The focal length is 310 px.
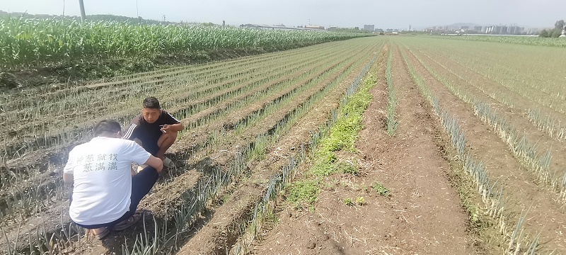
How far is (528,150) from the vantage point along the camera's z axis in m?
4.65

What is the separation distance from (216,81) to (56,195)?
708 cm

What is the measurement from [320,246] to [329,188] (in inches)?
43.4

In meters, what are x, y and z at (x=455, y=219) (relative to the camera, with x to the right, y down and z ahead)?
(1.75, 0.93, 3.16)

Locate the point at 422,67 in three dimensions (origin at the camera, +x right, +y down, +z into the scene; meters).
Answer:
(7.37, -3.15, 16.45)

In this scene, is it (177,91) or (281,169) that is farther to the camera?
(177,91)

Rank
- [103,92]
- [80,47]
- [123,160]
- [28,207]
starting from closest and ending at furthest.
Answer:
1. [123,160]
2. [28,207]
3. [103,92]
4. [80,47]

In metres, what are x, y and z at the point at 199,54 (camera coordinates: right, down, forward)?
(-4.15, -3.62, 15.58)

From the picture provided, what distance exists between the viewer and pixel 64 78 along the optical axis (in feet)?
28.8

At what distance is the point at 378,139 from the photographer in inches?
209

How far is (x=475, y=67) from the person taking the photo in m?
17.2

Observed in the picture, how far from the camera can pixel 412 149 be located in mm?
4898

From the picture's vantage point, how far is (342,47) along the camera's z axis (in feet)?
101

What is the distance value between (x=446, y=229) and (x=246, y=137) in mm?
3531

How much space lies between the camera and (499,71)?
15.5 metres

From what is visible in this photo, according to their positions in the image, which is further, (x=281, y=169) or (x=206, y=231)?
(x=281, y=169)

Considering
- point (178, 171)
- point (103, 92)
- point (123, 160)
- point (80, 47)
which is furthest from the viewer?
point (80, 47)

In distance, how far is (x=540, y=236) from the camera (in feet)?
10.2

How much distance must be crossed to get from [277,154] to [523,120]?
583cm

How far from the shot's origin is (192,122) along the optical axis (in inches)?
238

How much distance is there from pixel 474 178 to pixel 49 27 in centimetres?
1213

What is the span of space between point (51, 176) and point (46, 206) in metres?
0.67

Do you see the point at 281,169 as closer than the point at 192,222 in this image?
No
